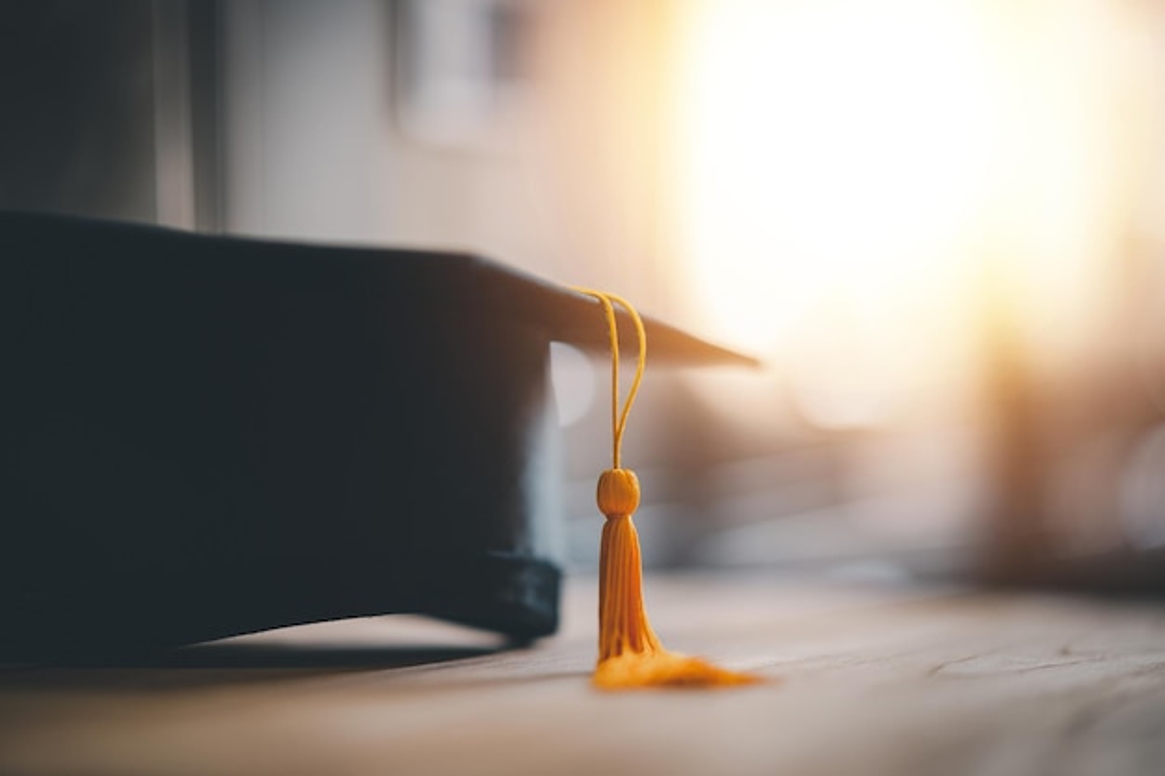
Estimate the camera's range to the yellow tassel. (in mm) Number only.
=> 380
